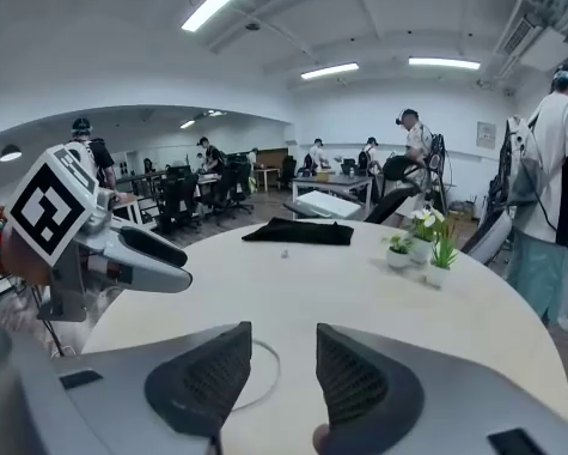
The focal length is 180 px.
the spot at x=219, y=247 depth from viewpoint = 56.8 centimeters
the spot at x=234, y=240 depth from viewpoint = 62.0 centimeters
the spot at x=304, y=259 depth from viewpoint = 48.3 centimeters
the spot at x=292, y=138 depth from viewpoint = 499.1 centimeters
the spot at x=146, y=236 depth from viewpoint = 20.4 centimeters
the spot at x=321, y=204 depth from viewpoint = 124.8 centimeters
